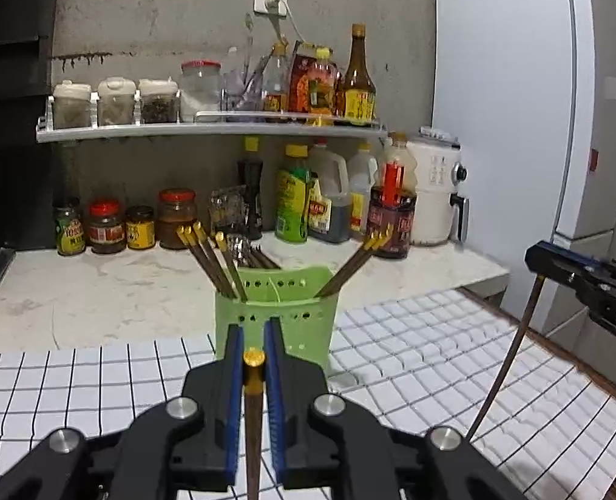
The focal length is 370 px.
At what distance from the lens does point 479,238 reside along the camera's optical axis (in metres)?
1.005

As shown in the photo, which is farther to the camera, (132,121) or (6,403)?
(132,121)

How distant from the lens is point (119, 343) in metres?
0.478

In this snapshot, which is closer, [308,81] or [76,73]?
[76,73]

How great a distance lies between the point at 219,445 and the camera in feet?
0.237

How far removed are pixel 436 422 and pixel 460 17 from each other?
1.076 meters

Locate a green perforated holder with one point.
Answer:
[279,310]

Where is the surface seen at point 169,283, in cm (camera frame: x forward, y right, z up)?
(67.0, -26.0, -6.5)

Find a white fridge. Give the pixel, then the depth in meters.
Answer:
[524, 91], 0.796 meters

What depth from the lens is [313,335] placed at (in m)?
0.421

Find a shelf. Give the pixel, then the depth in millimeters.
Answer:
(214,128), 709 millimeters

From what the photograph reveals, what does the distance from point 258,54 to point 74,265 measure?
0.656 meters

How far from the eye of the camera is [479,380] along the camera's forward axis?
476 millimetres

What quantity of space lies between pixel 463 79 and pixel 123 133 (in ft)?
3.058

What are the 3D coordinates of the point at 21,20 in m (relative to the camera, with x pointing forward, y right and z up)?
(0.485, -0.564, 0.481)

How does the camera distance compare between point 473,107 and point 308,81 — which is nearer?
point 308,81

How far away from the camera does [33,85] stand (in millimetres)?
568

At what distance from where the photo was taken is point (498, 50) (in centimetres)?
82.9

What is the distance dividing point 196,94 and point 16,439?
0.698 metres

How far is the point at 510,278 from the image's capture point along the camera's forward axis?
3.003ft
